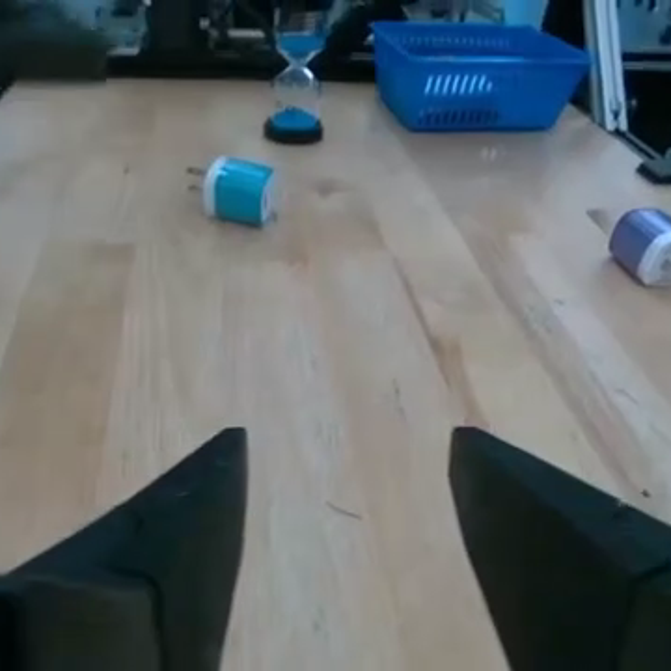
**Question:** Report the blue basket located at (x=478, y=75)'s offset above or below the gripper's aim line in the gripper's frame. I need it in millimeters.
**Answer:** up 90

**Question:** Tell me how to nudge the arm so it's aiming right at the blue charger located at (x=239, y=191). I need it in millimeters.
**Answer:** left 39, then up 20

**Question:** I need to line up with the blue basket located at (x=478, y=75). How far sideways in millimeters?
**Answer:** right 129

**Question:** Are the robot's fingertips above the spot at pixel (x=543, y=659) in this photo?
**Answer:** Yes

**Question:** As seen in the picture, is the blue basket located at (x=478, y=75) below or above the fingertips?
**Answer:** Above

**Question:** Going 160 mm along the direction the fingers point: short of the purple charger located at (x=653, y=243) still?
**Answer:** Yes

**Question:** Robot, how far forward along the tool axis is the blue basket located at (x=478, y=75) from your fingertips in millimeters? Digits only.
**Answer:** 393

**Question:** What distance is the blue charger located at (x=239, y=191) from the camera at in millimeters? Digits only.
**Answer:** 336

